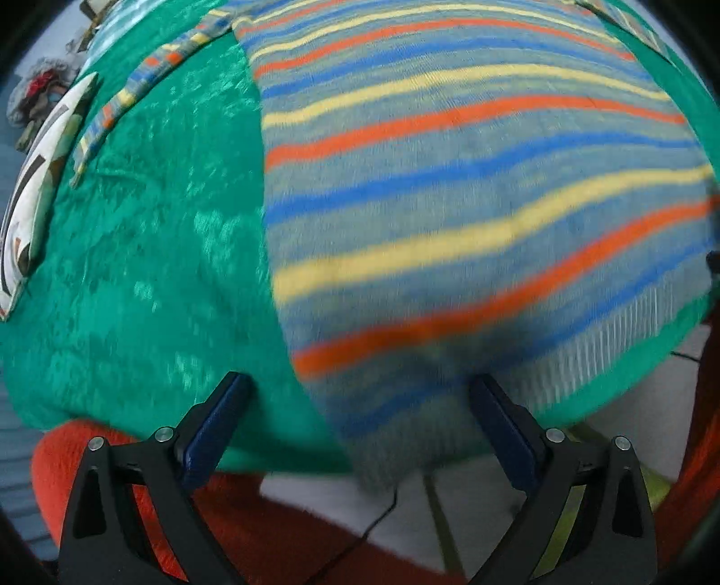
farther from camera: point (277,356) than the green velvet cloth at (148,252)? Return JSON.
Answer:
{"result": false}
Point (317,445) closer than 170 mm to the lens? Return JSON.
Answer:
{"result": true}
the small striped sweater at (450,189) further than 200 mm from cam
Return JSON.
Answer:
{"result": false}
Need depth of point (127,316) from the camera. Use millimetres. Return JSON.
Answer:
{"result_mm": 133}
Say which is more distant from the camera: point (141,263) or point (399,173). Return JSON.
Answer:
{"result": "point (141,263)"}
